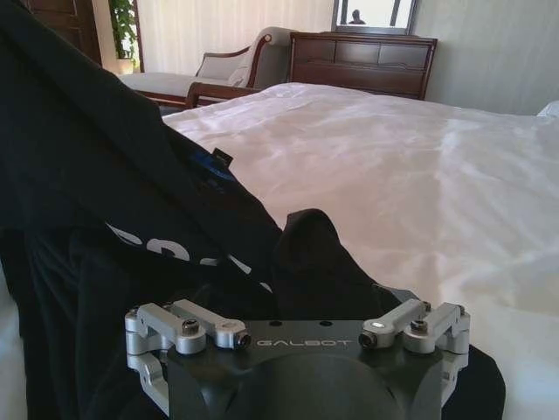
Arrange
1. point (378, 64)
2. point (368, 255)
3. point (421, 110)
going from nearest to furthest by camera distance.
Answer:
point (368, 255) → point (421, 110) → point (378, 64)

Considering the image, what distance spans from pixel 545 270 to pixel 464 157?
1.071 ft

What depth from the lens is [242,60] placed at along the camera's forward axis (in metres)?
3.30

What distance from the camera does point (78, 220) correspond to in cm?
25.7

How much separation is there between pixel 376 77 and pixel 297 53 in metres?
0.69

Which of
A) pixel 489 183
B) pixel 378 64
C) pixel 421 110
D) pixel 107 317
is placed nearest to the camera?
pixel 107 317

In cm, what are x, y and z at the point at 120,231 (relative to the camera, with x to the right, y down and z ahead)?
(-11.2, 1.4, 24.5)

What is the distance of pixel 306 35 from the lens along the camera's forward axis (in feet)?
9.20

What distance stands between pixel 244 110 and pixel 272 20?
2.89m

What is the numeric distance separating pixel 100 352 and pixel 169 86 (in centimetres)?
342.9

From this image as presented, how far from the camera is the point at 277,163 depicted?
549 millimetres

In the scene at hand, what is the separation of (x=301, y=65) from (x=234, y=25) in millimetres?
1083

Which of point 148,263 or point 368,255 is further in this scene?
point 368,255

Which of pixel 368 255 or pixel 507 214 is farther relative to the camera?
pixel 507 214

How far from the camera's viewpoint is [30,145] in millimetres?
221

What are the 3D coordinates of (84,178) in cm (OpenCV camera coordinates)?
(-12.9, -2.2, 23.0)

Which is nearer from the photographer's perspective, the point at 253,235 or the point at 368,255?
the point at 253,235

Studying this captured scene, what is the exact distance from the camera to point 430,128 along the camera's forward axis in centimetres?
84.2

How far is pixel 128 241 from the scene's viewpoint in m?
0.25

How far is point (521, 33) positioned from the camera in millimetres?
2603

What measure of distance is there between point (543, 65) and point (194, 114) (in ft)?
9.80

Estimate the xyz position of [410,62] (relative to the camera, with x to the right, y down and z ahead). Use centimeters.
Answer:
(102.3, -113.0, 257.0)

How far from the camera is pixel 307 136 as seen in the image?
0.70 meters
